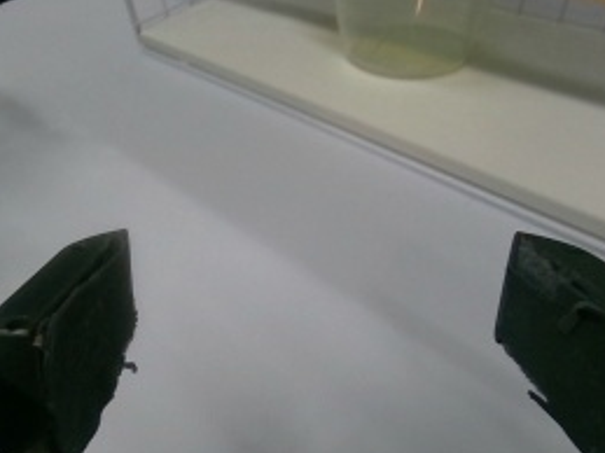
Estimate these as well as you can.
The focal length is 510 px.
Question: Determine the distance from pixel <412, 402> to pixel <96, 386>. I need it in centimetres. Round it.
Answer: ~13 cm

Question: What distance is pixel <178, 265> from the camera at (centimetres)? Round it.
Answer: ~22 cm

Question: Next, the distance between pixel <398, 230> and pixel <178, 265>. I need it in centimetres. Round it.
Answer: ~10 cm

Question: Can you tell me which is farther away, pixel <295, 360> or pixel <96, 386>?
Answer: Pixel <295, 360>

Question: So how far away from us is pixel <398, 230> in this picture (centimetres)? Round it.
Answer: ~23 cm

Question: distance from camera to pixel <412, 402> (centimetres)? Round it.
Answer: ~17 cm

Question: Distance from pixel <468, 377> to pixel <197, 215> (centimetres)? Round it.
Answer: ~14 cm

